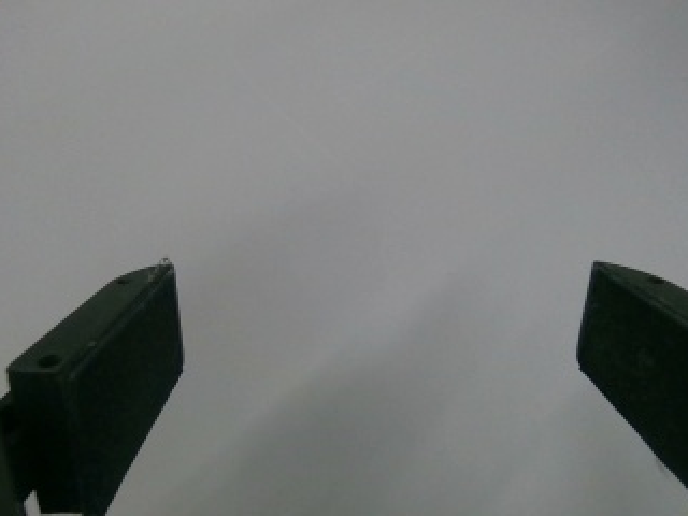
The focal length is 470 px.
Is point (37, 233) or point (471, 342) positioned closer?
point (471, 342)

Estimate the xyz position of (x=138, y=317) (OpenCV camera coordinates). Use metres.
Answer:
(-0.035, 0.010, 0.078)

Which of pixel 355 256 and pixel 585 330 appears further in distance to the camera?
pixel 355 256

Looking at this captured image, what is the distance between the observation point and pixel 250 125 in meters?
0.217

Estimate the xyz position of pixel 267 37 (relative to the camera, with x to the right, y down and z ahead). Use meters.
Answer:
(-0.043, -0.124, 0.260)

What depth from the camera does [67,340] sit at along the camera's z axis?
66 mm

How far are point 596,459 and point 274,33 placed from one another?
0.251 meters

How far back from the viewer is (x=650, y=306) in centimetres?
8.0

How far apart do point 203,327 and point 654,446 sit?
0.127 m

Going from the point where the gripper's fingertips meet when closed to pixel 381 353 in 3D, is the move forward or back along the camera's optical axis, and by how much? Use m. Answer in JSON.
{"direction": "forward", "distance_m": 0.034}

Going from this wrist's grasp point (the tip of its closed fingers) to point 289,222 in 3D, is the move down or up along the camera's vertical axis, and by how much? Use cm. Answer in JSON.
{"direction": "up", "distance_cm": 2.1}

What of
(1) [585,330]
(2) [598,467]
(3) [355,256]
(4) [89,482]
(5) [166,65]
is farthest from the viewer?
(5) [166,65]

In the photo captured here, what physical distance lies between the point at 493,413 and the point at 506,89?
0.154 metres

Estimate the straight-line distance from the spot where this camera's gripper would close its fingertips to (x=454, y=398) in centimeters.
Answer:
5.0

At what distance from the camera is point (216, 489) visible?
12.8 centimetres

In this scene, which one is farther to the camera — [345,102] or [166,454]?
[345,102]

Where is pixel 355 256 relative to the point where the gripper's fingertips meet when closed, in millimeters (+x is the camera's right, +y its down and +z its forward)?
(-2, -8, 56)

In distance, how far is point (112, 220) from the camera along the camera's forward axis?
0.617 feet

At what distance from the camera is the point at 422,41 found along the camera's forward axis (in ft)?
0.811

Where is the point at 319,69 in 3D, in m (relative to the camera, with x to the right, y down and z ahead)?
(-0.013, -0.097, 0.239)

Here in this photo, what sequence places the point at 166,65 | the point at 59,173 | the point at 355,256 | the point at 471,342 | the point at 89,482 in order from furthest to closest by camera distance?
the point at 166,65
the point at 59,173
the point at 355,256
the point at 471,342
the point at 89,482

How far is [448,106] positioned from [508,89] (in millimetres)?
31

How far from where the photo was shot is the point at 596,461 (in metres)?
0.126

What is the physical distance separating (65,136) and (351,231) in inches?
5.99

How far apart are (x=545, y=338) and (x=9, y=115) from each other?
0.884 ft

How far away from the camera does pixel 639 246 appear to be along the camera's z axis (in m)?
0.165

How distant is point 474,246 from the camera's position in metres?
0.170
